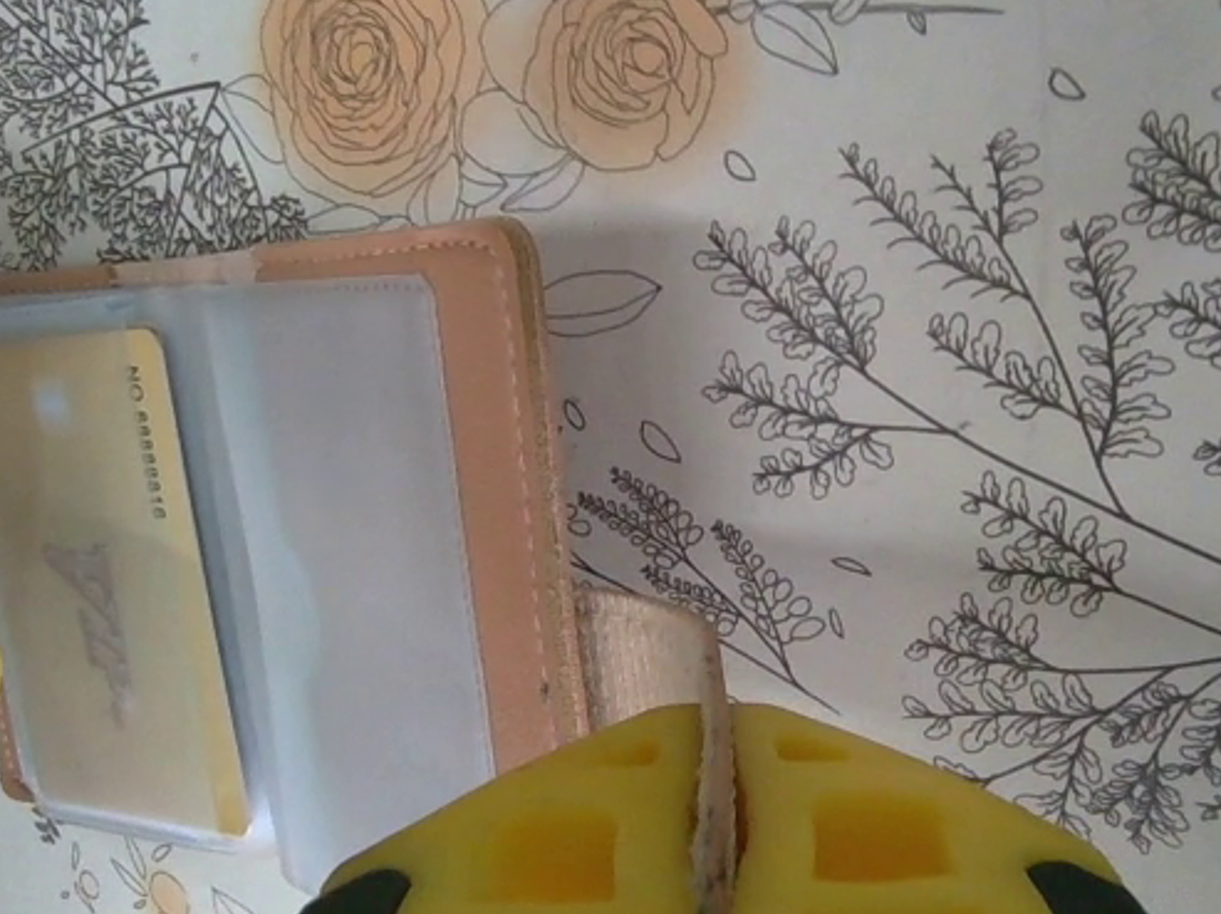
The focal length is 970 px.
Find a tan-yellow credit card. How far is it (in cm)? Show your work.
Location: (65, 424)
Endpoints: (49, 339), (140, 818)
Apparent size = √((140 - 49)² + (818 - 339)²) = 488 px
True size ≈ 8.8 cm
Depth = focal length · true size / apparent size = 970 · 8.8 / 488 = 17.5 cm
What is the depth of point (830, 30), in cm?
11.1
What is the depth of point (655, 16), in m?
0.119
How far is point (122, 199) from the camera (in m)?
0.161
